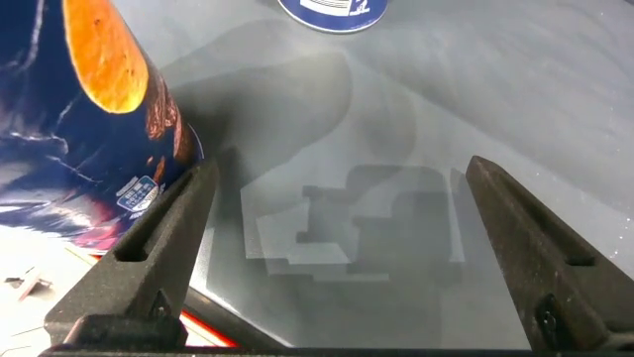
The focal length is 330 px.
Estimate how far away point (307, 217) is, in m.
0.14
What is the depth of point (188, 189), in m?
0.10
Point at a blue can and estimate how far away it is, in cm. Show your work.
Position in the image: (335, 16)
Edge pixels: (291, 16), (381, 16)
Size in pixels = 381 - 291 = 90 px
Real size ~ 4.9 cm
Depth = focal length * real size / size in pixels = 330 * 4.9 / 90 = 18.0 cm
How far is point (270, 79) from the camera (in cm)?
15.9
